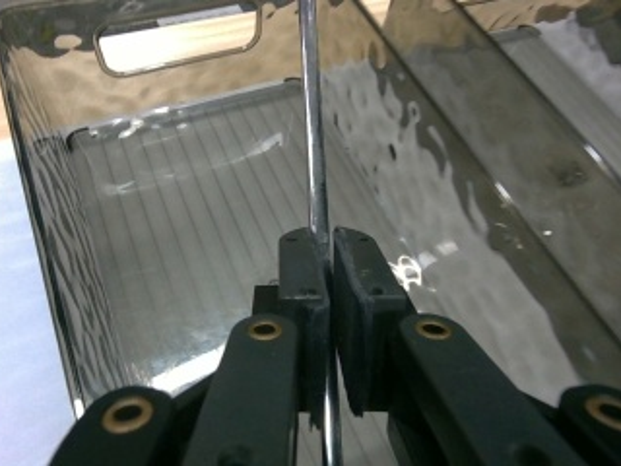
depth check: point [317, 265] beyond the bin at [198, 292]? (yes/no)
No
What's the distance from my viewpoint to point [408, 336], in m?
About 0.069m
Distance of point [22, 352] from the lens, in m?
About 0.173m
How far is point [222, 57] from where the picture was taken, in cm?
About 23.7cm
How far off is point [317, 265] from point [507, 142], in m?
About 0.160m
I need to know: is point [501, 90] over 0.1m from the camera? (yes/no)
Yes
